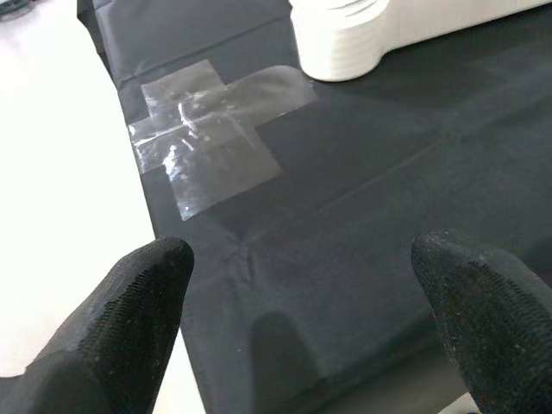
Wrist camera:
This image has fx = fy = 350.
[request] Tell me how far into the scene the spot at (315, 347) sits, measured from the camera.
[reply] Approximately 5.0 in
[request] Which one is closer to the lens, the spot at (197, 21) or the spot at (453, 27), in this image?
[reply] The spot at (453, 27)
[request] Looking at this photo, what's the depth of the spot at (297, 376)?
[reply] Approximately 4.8 in
[request] What's the z-distance of the spot at (510, 101) from the camera?
[reply] Approximately 7.2 in
[request] Checking: how far is the spot at (465, 252) from my camera right now?
[reply] Approximately 3.0 in
[request] What's the as-the-crow-flies distance from the spot at (297, 376) to the spot at (465, 252)?
[reply] Approximately 3.0 in
[request] In three-dimensional space, how far apart are the spot at (197, 21) and the spot at (453, 27)?
[reply] Approximately 8.9 in
